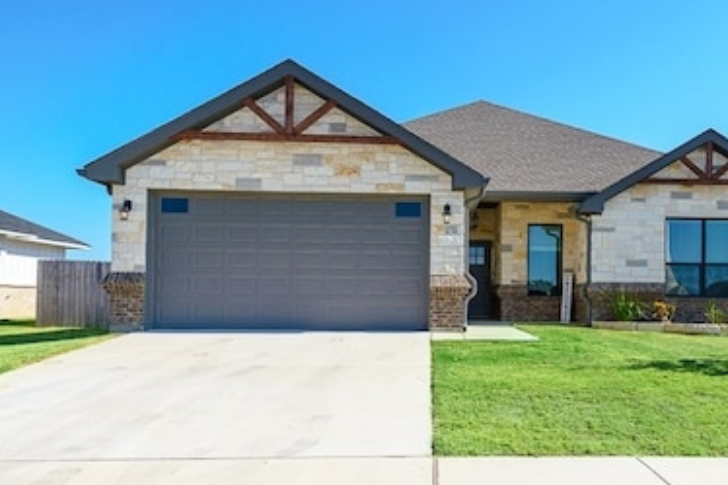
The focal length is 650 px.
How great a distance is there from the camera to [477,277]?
58.1 ft

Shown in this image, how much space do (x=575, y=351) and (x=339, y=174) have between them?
598 cm

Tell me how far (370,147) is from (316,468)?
9.27 m

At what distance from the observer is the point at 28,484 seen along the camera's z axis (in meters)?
4.63

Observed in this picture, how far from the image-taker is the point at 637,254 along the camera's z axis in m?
15.1

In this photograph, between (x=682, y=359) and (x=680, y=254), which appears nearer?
(x=682, y=359)

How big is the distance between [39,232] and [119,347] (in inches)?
677

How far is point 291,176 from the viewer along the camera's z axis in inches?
525

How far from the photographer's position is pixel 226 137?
44.5 feet

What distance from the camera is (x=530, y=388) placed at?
23.0 feet

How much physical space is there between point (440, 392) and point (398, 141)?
7093 millimetres

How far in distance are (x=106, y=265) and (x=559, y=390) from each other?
46.7ft

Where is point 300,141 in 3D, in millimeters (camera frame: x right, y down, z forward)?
(-1190, -1990, 13395)

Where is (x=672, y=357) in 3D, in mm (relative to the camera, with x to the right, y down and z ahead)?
(4670, 1734, 9161)

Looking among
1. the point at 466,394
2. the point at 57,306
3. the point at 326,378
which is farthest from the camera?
the point at 57,306

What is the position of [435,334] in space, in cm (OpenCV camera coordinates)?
(141, 179, 1253)

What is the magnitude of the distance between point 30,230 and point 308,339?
57.8 ft

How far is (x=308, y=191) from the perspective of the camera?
521 inches

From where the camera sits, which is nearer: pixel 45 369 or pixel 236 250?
pixel 45 369

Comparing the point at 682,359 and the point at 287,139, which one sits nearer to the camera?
the point at 682,359

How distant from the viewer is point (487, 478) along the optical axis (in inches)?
169

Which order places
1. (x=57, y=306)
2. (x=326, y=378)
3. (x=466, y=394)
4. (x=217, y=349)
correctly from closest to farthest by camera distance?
1. (x=466, y=394)
2. (x=326, y=378)
3. (x=217, y=349)
4. (x=57, y=306)

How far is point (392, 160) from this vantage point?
13182 millimetres
